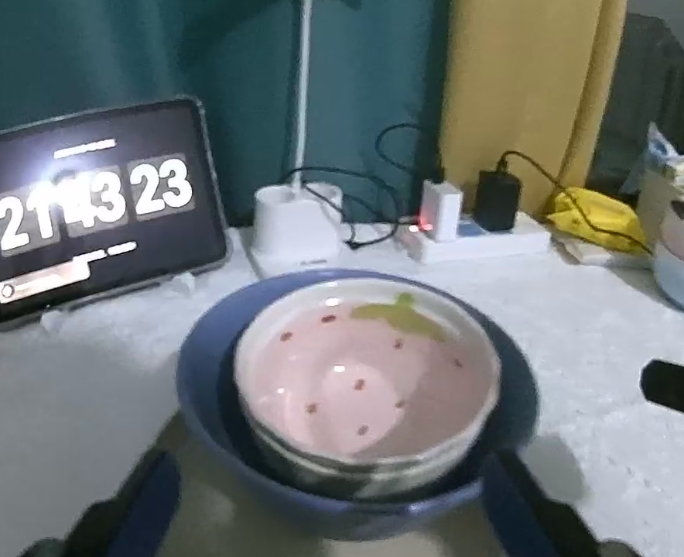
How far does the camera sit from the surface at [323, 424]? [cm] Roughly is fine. 24cm
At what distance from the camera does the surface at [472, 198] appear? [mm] 581mm
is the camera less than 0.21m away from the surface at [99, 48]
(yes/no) No
